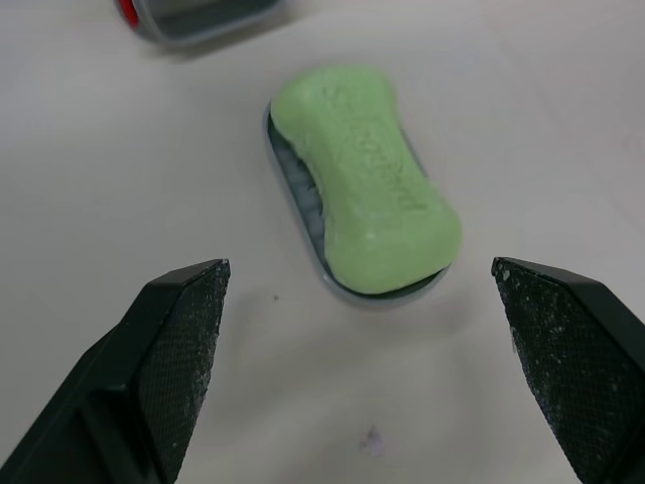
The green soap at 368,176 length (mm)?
It measures roughly 90 mm.
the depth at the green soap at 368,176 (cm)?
That's 13.5 cm.
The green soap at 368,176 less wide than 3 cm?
no
